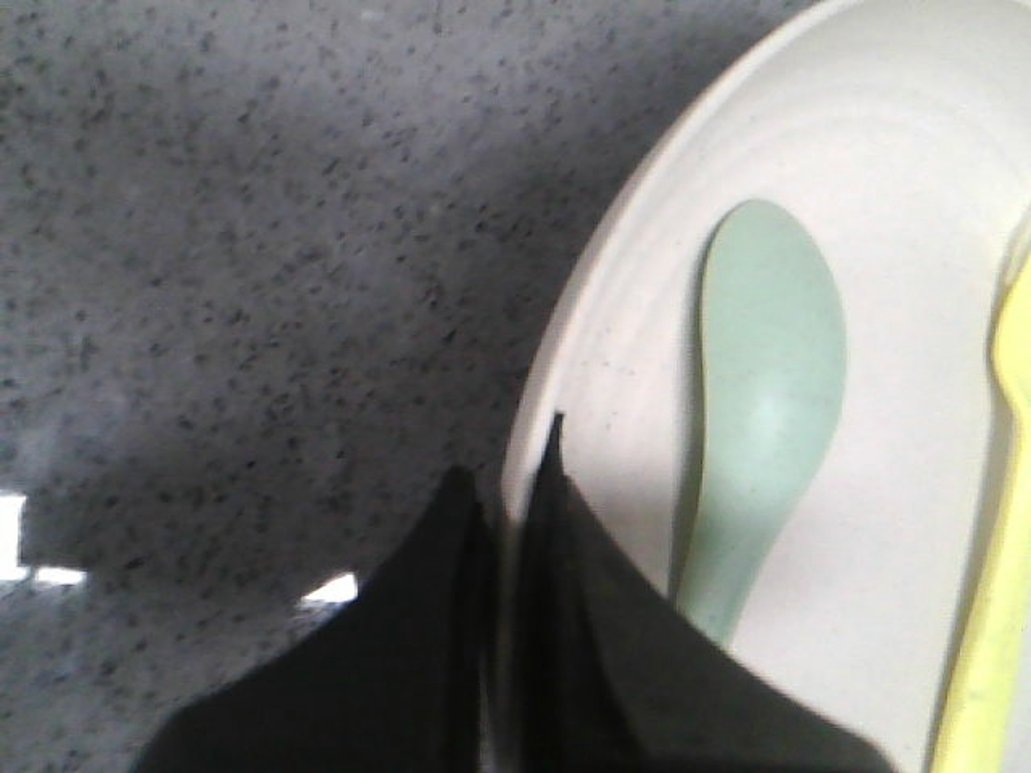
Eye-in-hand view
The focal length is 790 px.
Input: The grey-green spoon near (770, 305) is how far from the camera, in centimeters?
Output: 16.8cm
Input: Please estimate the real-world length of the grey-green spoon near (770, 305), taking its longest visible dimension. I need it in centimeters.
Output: 8.2cm
